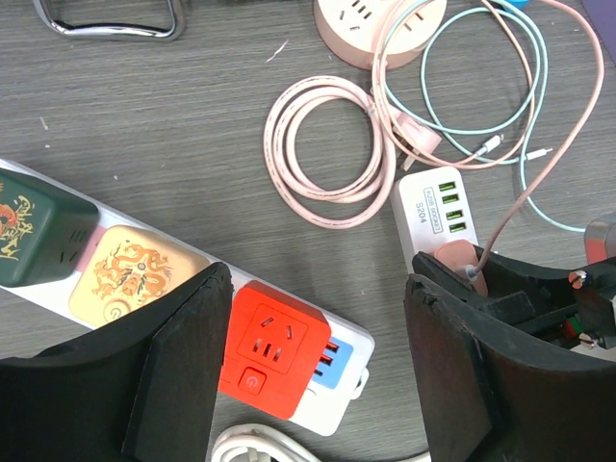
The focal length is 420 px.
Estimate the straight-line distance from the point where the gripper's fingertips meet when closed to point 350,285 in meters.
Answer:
0.182

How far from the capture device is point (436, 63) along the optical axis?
33.8 centimetres

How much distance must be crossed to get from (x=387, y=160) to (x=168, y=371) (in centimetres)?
25.3

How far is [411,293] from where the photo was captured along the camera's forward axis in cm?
13.5

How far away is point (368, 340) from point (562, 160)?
0.224 metres

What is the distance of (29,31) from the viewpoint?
32.6 cm

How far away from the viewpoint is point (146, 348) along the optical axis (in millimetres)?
80

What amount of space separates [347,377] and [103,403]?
25.2 centimetres

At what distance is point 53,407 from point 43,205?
0.713 ft

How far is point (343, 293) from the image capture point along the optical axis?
327 millimetres

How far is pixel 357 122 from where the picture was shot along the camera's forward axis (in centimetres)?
33.3

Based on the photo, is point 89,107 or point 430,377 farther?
point 89,107

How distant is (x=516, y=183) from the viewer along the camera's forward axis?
13.24 inches

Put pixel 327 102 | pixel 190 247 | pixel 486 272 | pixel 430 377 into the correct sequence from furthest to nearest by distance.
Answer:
pixel 327 102 → pixel 190 247 → pixel 486 272 → pixel 430 377

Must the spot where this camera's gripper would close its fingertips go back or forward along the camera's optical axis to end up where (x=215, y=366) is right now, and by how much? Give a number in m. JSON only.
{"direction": "back", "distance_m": 0.022}

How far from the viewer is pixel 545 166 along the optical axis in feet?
1.106

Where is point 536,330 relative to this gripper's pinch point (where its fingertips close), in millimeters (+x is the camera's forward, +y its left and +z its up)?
(8, -85, -20)

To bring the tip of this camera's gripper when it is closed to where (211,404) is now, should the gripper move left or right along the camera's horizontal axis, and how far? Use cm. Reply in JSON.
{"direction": "left", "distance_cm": 3.2}

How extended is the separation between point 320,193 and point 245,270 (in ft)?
0.270

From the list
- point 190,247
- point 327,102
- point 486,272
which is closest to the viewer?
point 486,272

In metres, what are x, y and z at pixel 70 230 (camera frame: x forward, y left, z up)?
(0.260, 0.145, 0.000)

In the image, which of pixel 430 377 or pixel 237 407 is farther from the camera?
pixel 237 407

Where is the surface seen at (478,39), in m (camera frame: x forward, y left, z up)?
(0.340, -0.143, 0.160)

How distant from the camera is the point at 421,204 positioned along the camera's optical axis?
11.87 inches

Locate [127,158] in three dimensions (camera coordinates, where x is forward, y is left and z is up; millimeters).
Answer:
(325, 138, 56)

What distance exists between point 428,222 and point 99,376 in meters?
0.269

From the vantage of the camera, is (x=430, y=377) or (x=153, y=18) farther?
(x=153, y=18)
